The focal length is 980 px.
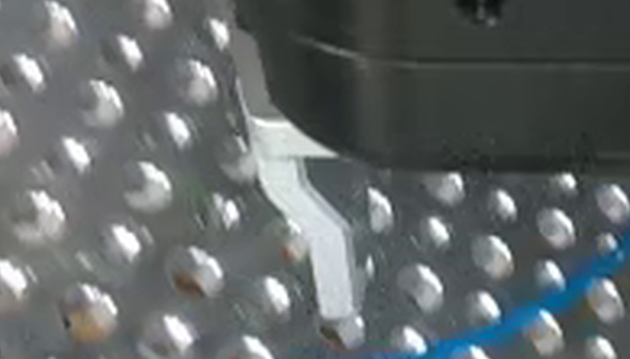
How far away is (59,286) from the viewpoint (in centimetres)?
17.6

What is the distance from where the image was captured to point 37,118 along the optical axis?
193 mm

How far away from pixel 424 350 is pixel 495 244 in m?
0.033

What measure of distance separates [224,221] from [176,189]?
0.011m

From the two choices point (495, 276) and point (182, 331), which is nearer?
point (182, 331)

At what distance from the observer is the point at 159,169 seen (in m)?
0.195

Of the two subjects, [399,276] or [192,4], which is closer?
[399,276]

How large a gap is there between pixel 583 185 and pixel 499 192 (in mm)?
24

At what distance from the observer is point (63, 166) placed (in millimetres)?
189

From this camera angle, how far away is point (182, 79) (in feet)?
0.682

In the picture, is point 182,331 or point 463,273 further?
point 463,273

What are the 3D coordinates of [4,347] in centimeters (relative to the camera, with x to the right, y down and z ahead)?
(-5.0, 2.7, 16.8)

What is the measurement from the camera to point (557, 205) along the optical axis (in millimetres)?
221

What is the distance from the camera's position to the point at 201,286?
0.184 metres

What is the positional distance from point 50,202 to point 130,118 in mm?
24

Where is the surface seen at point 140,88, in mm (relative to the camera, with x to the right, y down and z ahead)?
(-34, -18, 204)

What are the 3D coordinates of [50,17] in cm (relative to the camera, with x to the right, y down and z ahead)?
(-5.1, -3.1, 20.7)

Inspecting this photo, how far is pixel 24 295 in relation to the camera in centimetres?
17.4

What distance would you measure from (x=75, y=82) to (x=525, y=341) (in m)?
0.102

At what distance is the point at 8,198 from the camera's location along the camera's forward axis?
182 mm
